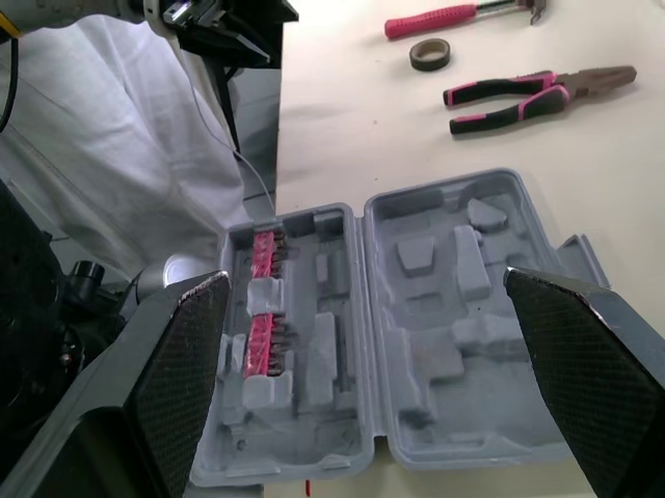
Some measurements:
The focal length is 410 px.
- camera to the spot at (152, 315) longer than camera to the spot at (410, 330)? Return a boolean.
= False
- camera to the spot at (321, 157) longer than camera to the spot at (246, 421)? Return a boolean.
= True
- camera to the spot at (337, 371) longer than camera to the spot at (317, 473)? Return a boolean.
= True
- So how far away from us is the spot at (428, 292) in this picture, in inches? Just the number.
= 11.1
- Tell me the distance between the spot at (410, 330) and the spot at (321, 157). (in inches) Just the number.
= 8.0
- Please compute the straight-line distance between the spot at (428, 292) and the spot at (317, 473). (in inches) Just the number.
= 5.3
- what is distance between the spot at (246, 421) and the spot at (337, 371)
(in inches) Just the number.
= 2.7
